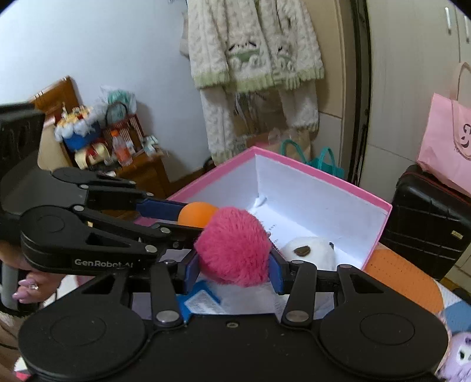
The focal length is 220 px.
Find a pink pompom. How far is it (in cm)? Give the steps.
Location: (232, 247)
Opposite edges: (195, 242), (269, 250)
Apparent span = √((269 - 195)² + (250 - 242)²) = 74 px
Real span ≈ 4.7 cm
Depth = focal length · real span / apparent span = 220 · 4.7 / 74 = 14.0 cm
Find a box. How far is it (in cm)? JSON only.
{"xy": [295, 199], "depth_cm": 30.4}
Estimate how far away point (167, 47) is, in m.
1.022
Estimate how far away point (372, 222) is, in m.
0.211
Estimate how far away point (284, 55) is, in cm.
72.0
